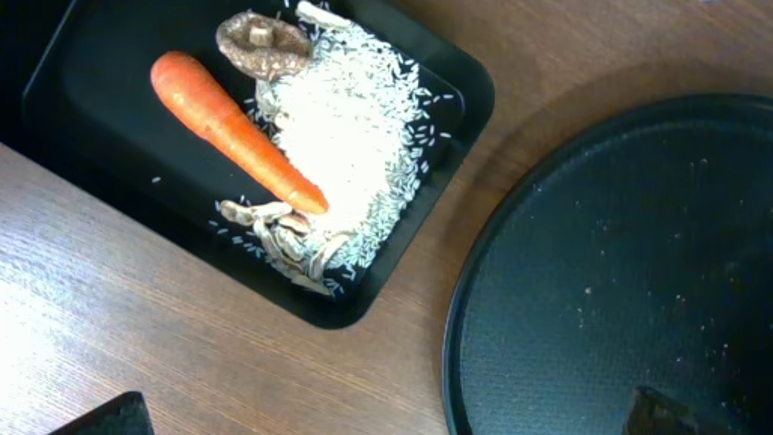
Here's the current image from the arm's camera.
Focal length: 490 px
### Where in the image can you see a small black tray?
(15, 77)

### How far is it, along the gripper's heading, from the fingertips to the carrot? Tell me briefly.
Close to 8.9 inches.

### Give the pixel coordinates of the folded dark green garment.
This photo doesn't show any folded dark green garment.

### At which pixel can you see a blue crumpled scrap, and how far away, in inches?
I'd need a view that shows the blue crumpled scrap, and this one doesn't.

